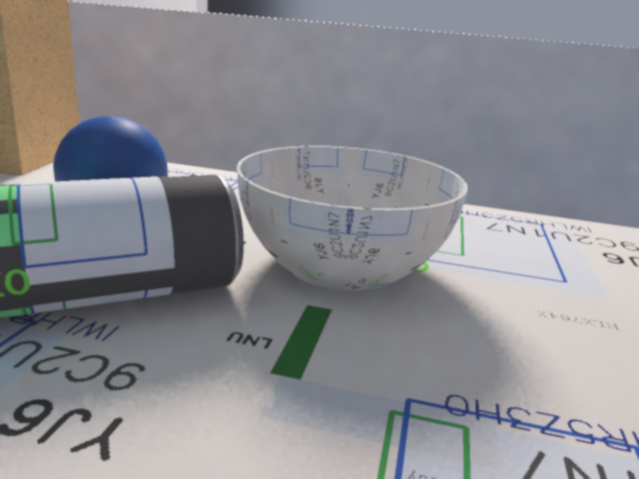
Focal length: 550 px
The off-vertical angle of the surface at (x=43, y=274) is 0 deg.
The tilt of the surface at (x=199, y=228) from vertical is 27 deg.
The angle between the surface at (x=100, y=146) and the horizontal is 50 deg.
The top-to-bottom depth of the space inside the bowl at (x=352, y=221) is 47 mm.
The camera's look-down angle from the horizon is 22 deg.
